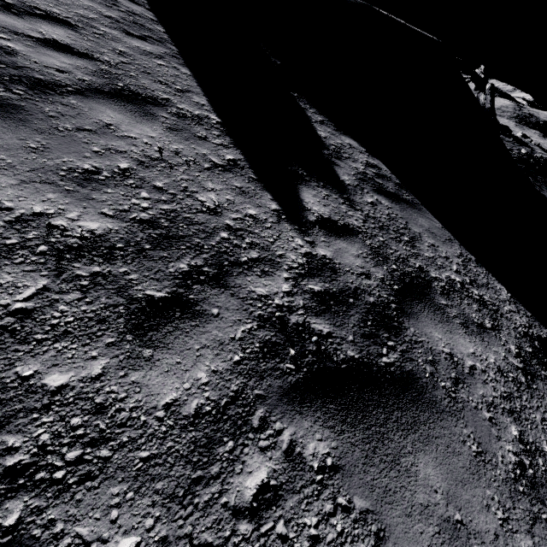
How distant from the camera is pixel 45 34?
3553mm

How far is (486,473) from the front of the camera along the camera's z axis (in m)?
1.94

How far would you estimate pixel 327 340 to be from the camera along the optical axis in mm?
2125

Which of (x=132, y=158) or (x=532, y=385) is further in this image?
(x=532, y=385)

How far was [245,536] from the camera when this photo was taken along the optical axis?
1194mm

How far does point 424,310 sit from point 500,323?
4.79ft

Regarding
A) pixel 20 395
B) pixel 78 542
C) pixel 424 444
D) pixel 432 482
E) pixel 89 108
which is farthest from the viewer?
pixel 89 108

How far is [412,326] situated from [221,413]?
6.81ft

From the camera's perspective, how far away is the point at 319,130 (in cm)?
584

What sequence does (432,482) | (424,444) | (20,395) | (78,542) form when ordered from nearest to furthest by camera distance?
(78,542) → (20,395) → (432,482) → (424,444)

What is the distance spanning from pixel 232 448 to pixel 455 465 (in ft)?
5.23

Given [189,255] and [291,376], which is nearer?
[291,376]

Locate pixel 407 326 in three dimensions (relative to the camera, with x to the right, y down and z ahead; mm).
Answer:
(1308, 522, 2674)

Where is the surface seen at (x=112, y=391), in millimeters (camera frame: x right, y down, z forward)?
(-784, 576, 1331)

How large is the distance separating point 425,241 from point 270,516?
4.19 m

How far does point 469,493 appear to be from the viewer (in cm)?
178

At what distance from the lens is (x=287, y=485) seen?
1383mm

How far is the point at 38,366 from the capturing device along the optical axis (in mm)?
1275

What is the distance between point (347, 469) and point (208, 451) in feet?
2.64

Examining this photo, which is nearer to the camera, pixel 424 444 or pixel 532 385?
pixel 424 444

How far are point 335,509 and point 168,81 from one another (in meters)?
5.37

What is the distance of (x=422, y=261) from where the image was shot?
379 cm

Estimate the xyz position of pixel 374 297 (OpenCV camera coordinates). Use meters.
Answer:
(1.02, 0.25, 2.75)
